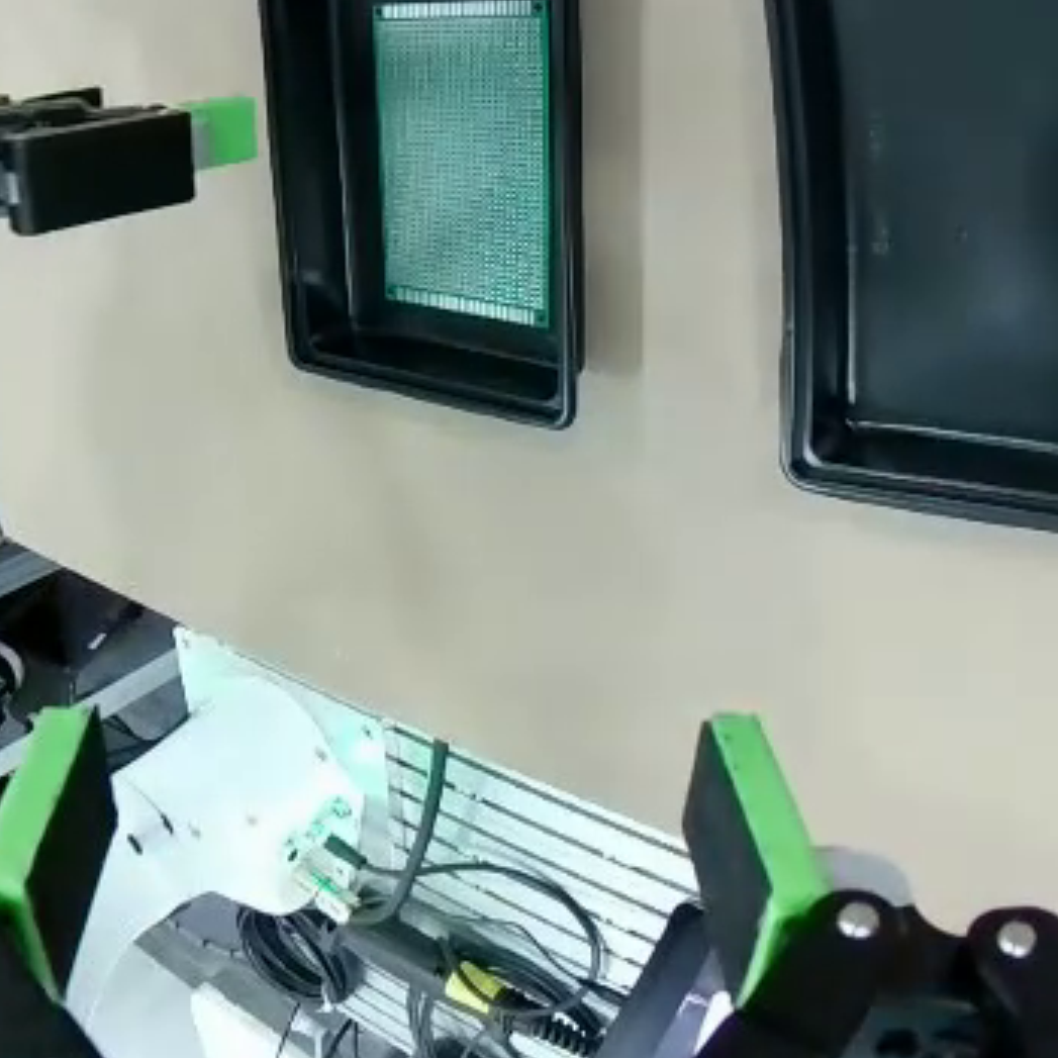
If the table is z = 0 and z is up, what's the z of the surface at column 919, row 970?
24.0 cm
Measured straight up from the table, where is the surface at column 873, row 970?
24.7 cm
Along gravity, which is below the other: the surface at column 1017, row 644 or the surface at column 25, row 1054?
the surface at column 1017, row 644
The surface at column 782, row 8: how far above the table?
3.0 cm
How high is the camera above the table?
32.7 cm
